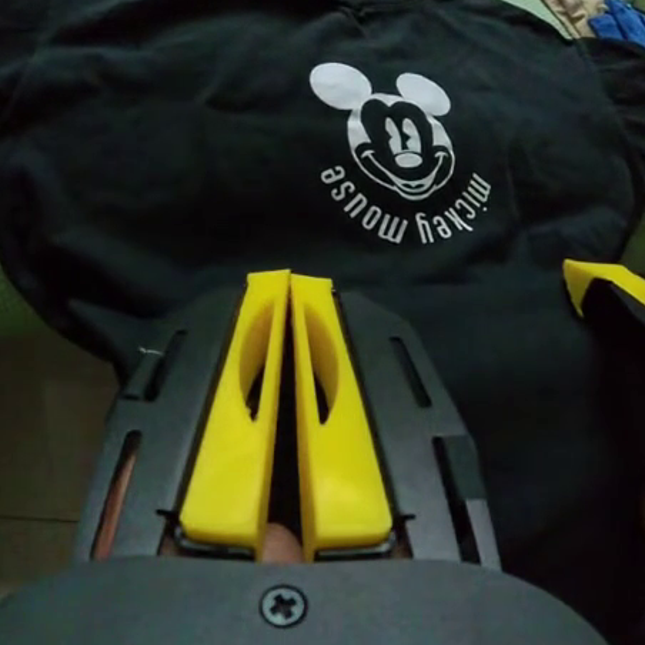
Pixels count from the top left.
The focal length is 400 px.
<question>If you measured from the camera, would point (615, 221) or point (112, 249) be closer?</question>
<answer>Point (112, 249)</answer>
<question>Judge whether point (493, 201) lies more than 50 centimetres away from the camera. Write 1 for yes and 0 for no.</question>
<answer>0</answer>
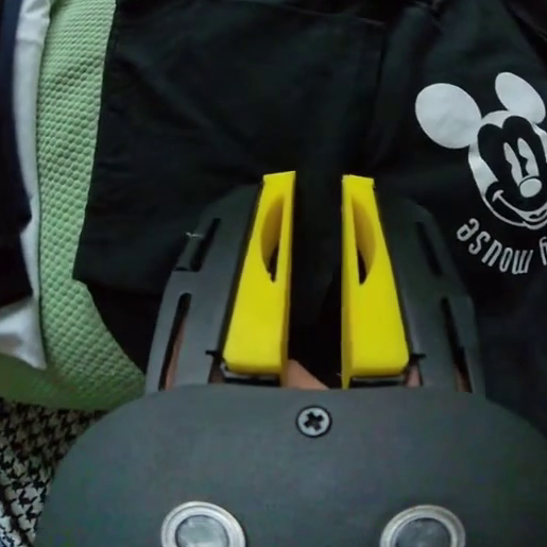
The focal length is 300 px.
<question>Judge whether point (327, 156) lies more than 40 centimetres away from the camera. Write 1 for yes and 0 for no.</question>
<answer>0</answer>
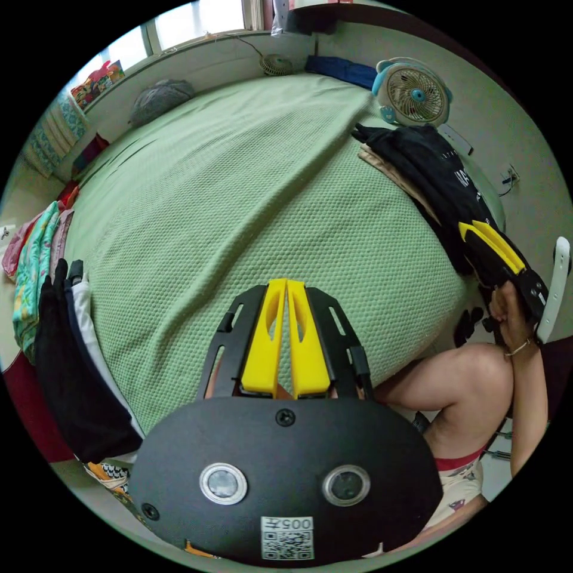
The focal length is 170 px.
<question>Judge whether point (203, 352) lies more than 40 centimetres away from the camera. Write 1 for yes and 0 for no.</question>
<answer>0</answer>
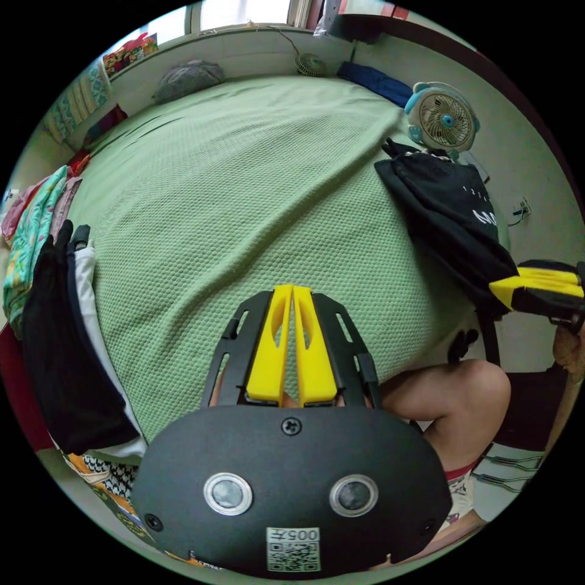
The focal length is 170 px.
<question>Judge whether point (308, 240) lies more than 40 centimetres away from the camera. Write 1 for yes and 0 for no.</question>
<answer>0</answer>
